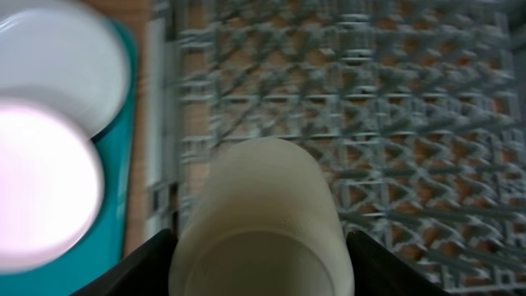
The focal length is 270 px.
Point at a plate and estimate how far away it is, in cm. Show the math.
Location: (52, 181)
Edges: (51, 111), (51, 260)
Span in the image = 260 − 111 = 149 px
Real span ≈ 17.4 cm
Depth = focal length × real span ÷ span in the image = 270 × 17.4 ÷ 149 = 31.5 cm
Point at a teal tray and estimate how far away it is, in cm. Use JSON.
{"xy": [64, 275], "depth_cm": 31.4}
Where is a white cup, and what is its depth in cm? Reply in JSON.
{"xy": [261, 247], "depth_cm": 7.6}
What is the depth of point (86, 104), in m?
0.334
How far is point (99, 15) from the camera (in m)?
0.349
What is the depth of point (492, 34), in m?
0.385
